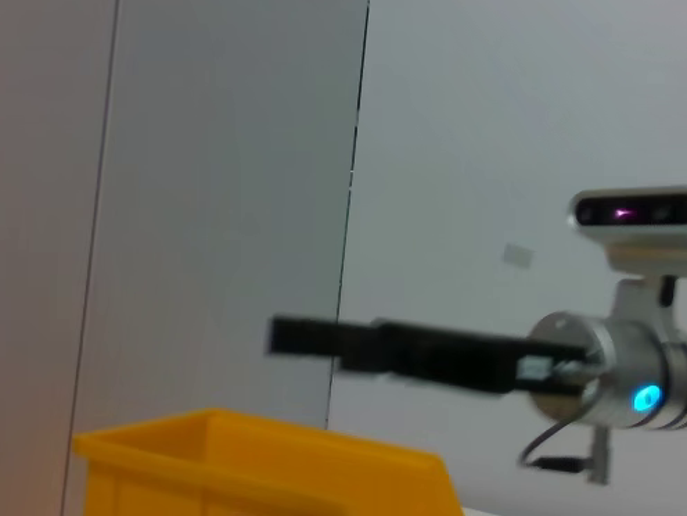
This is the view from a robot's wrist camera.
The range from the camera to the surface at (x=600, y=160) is 0.872 meters.
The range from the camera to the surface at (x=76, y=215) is 0.586 meters.
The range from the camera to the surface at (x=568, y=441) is 0.874 meters.
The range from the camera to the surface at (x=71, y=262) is 0.586 meters.
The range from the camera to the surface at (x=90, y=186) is 0.597 meters.
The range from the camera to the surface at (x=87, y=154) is 0.591 meters.
